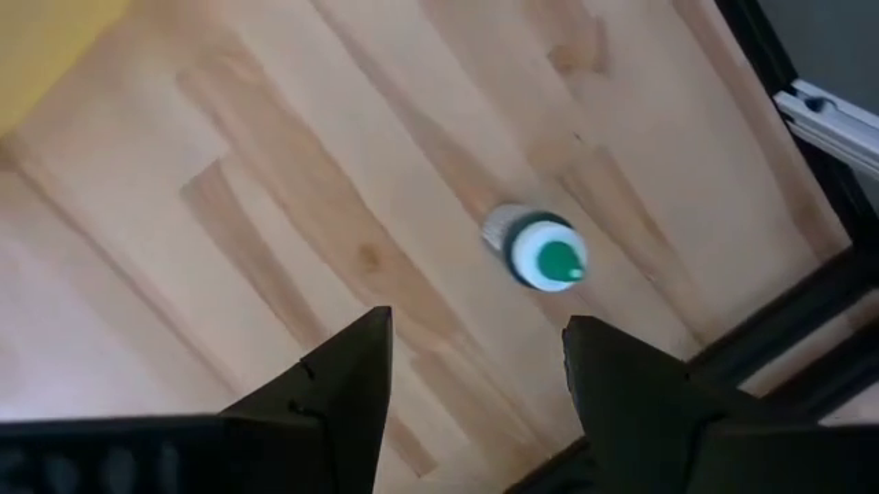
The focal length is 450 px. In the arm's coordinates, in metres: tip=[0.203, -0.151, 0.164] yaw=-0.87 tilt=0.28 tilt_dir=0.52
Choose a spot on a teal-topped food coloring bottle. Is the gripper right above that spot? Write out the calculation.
Teal-topped food coloring bottle: at (545, 257)
Spot straight below the gripper: (447, 263)
Error right in the picture ≈ 0.034 m
Error up in the picture ≈ 0.012 m
Picture right, in the arm's axes = (cos(yaw), sin(yaw)) = (cos(-0.87), sin(-0.87)) = (0.645, -0.764)
Picture up, in the arm's axes = (-sin(yaw), cos(yaw)) = (0.764, 0.645)
Move = error right · picture right + error up · picture up = 0.034 · (0.645, -0.764) + 0.012 · (0.764, 0.645) = (0.031, -0.018) m
Target = tip + move = (0.203, -0.151) + (0.031, -0.018) = (0.234, -0.169) m
Distance to move = √(0.031² + (-0.018)²) = 0.036 m
Lined up (within 0.02 m)? 0.036 ≥ 0.02, so no
